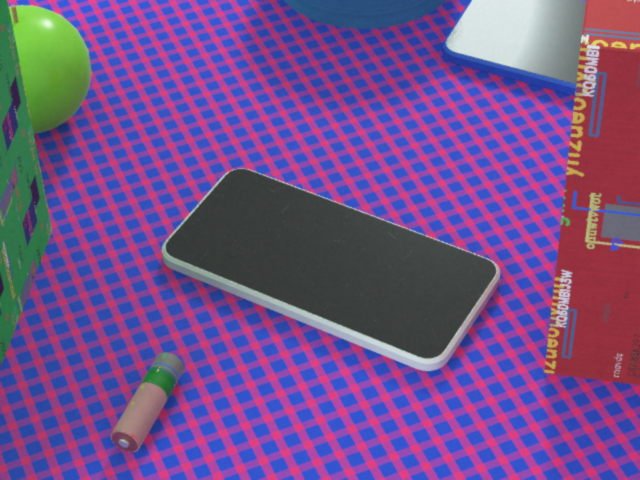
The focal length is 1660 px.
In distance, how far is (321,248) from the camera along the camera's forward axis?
827 millimetres

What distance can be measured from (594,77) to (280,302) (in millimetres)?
220

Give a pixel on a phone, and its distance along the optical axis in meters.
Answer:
(334,268), 0.817 meters

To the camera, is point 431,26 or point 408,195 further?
point 431,26

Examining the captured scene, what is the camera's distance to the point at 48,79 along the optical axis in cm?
86.4

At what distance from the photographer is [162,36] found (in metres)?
0.964

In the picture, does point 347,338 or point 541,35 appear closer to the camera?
point 347,338

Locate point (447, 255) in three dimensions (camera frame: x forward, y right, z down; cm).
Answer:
(82.1, 6.3, 0.8)

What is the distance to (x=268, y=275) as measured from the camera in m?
0.815

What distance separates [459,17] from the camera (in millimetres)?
959

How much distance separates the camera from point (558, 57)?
3.048ft

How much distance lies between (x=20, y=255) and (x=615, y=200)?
0.290 meters

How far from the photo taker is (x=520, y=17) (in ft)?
3.135

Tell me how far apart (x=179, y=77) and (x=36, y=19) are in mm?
98

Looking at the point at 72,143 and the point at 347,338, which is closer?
the point at 347,338

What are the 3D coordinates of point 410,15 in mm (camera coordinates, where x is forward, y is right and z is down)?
(965, 53, -131)

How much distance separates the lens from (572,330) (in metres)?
0.752
